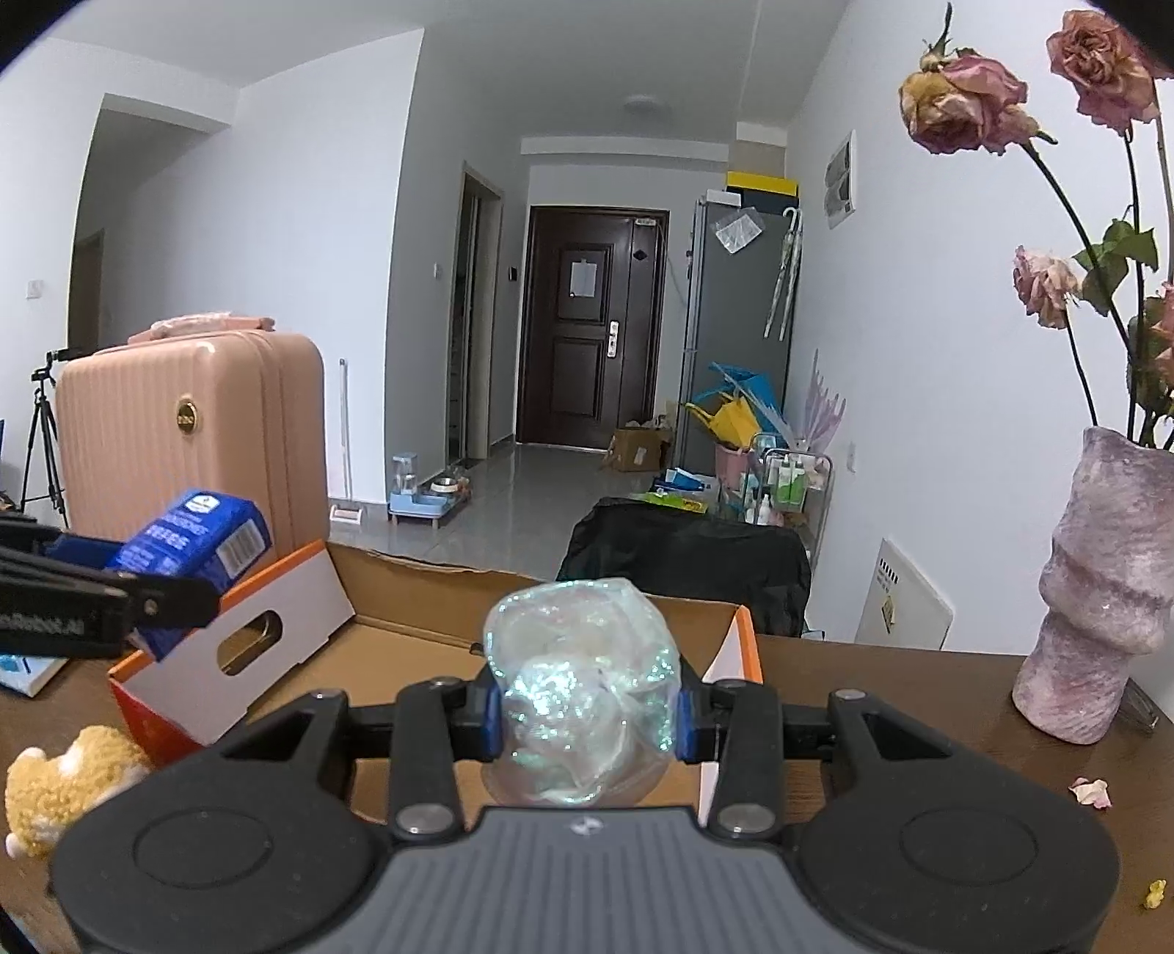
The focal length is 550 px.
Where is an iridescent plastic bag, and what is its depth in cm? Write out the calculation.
Pixel: (585, 660)
Opposite edges: (502, 693), (677, 693)
Span in the image = 677 - 502 = 175 px
Real span ≈ 3.6 cm
Depth = focal length * real span / span in the image = 550 * 3.6 / 175 = 11.3 cm
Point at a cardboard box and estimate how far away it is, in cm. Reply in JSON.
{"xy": [365, 624], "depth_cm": 41.7}
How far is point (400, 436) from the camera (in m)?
2.811
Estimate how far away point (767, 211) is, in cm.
242.1
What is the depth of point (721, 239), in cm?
247.4
